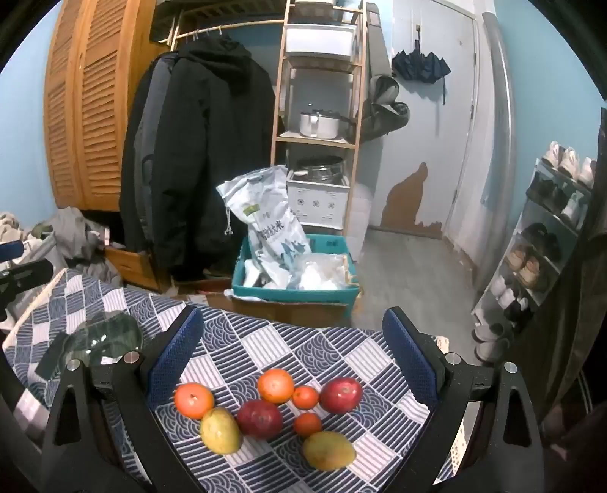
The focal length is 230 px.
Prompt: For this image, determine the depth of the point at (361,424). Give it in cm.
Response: Approximately 30.3cm

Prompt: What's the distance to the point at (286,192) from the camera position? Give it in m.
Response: Approximately 0.713m

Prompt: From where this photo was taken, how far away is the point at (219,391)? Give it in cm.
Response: Approximately 34.4cm

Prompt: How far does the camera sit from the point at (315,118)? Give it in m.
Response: Approximately 0.720m

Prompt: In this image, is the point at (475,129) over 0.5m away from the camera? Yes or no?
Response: Yes

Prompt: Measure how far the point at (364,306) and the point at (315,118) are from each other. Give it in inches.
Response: Approximately 33.3in

